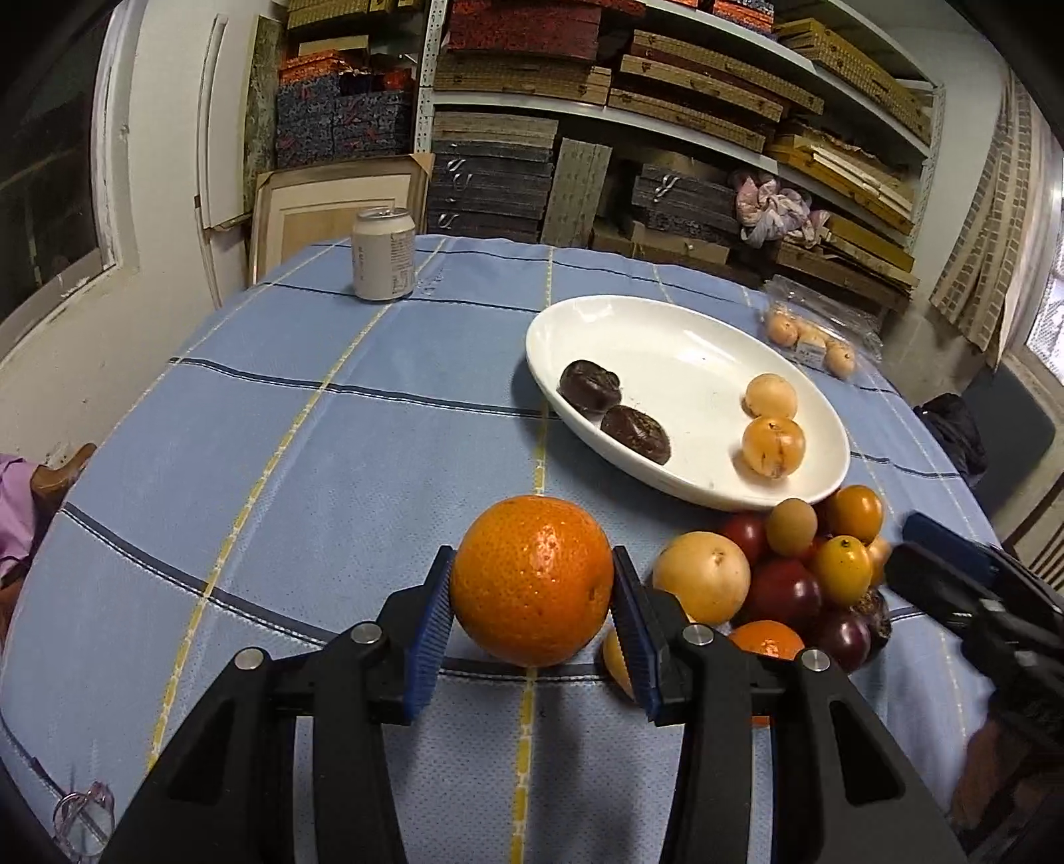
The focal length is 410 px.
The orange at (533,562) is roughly 4 centimeters across.
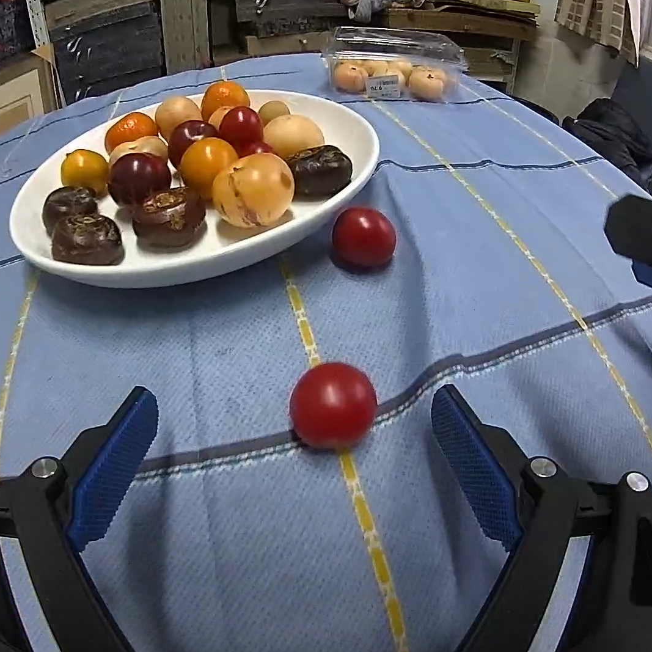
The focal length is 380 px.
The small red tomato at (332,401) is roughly 3 centimeters across.
